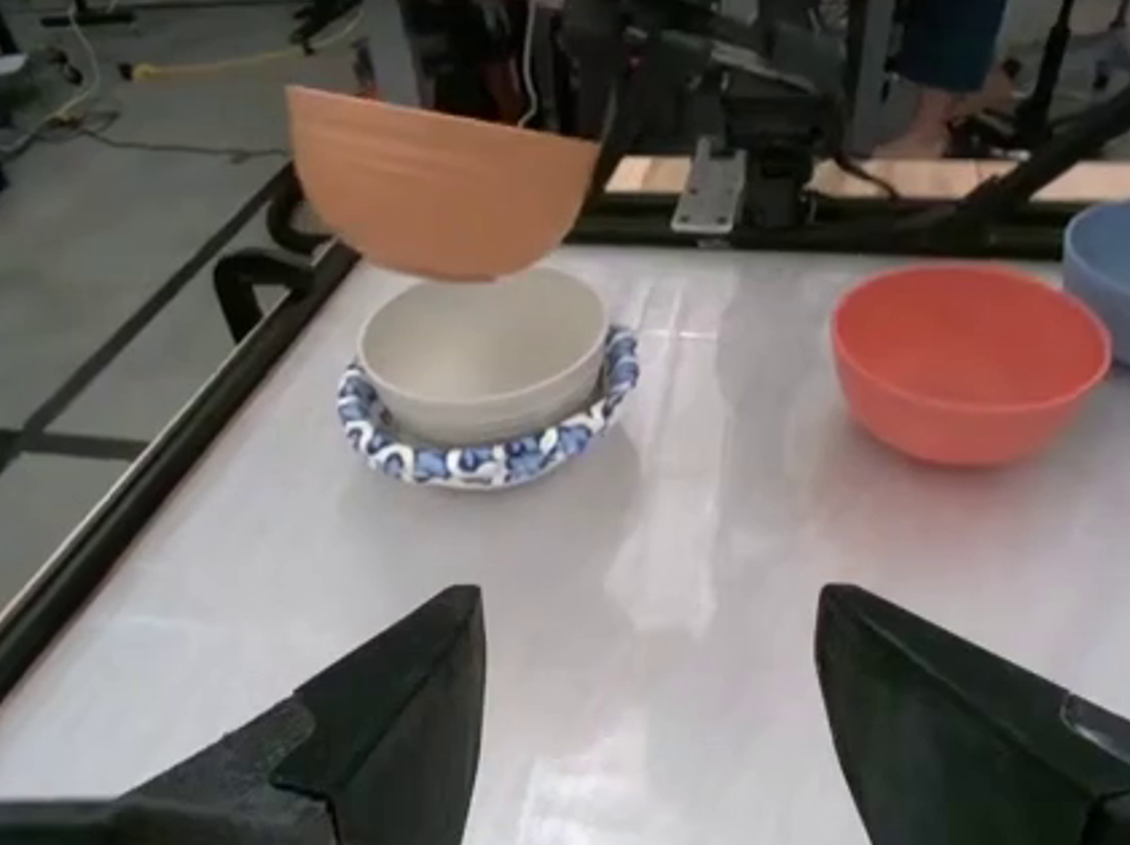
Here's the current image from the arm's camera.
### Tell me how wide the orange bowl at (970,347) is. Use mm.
157mm

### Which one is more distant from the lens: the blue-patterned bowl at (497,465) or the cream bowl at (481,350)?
the cream bowl

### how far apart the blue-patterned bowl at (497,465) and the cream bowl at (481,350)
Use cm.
14.0cm

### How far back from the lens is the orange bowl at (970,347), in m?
0.603m

